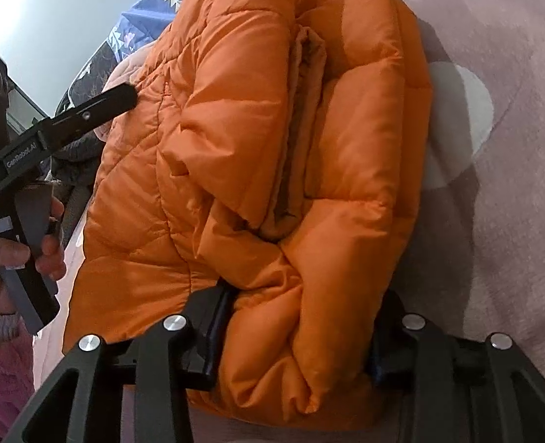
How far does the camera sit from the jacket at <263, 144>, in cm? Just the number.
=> 9.2
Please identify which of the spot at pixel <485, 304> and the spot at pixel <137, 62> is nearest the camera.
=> spot at pixel <485, 304>
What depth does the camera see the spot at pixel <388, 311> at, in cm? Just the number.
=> 8.2
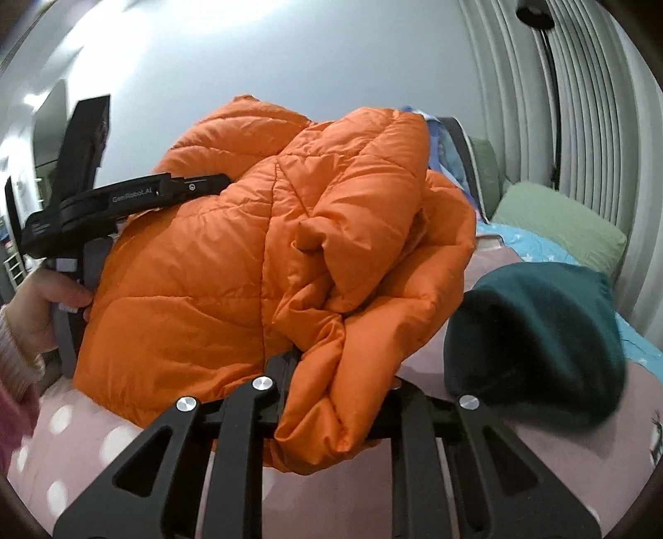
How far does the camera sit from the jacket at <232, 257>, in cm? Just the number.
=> 10.0
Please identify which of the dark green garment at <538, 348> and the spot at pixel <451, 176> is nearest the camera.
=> dark green garment at <538, 348>
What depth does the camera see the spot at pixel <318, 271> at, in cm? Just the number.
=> 9.2
